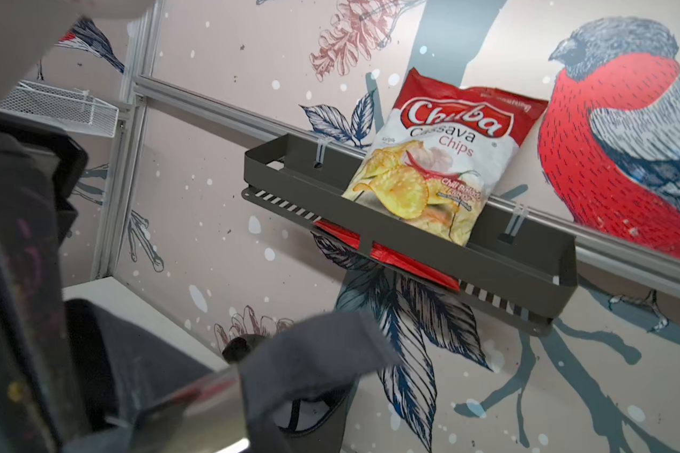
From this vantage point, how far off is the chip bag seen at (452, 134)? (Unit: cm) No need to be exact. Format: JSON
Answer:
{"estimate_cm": 45}
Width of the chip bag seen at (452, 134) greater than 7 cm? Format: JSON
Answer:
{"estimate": true}
